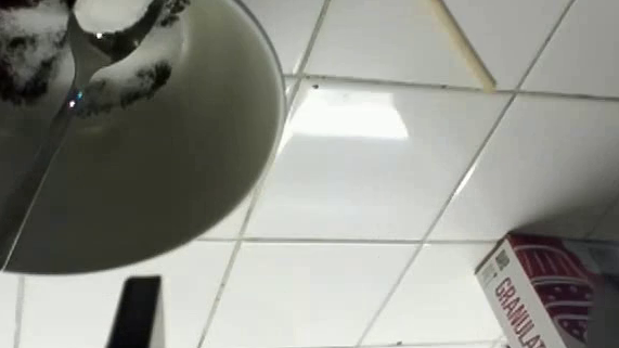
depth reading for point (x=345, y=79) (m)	0.355
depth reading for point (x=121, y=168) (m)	0.323
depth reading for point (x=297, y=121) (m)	0.367
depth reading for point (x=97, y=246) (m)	0.308
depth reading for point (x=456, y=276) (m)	0.491
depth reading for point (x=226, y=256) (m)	0.425
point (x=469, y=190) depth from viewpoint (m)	0.432
